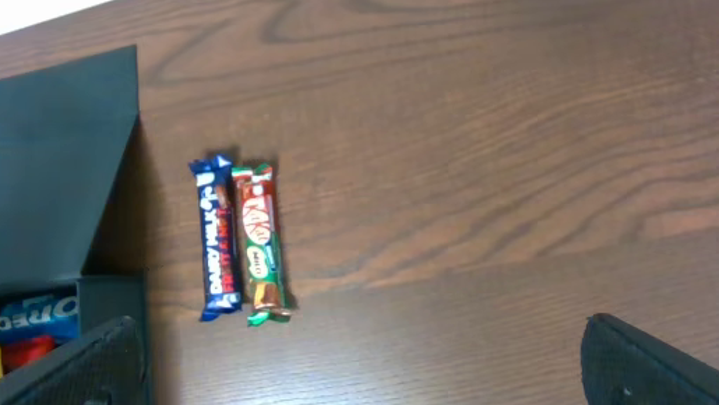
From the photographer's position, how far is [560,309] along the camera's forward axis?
361 millimetres

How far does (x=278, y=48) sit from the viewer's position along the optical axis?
438 millimetres

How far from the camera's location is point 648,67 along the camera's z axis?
37.1 centimetres

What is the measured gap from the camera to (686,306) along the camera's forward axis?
0.34m

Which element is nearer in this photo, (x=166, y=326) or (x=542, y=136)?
(x=542, y=136)

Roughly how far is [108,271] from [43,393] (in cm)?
42.2

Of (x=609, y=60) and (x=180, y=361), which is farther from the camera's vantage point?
(x=180, y=361)

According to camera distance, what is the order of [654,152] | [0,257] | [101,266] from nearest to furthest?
[654,152]
[0,257]
[101,266]

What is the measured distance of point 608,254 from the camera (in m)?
0.36

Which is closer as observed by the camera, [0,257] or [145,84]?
[0,257]

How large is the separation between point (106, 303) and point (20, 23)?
1.181ft

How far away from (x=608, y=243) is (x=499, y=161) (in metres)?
0.11

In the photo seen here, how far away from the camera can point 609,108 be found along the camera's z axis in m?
0.37

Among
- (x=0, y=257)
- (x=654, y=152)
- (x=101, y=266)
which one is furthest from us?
(x=101, y=266)

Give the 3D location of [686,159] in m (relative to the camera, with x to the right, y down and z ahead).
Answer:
(0.259, -0.034, 0.357)

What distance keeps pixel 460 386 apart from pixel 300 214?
196mm

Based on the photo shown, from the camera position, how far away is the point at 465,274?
37.8cm

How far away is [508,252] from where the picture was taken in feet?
1.23

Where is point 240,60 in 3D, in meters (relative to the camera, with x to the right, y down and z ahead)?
(-0.118, -0.141, 0.444)

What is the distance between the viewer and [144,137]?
454 mm

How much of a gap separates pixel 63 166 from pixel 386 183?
0.31 meters

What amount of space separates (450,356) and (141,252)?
0.30 m

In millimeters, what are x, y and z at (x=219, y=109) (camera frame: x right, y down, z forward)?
(-138, -92, 442)
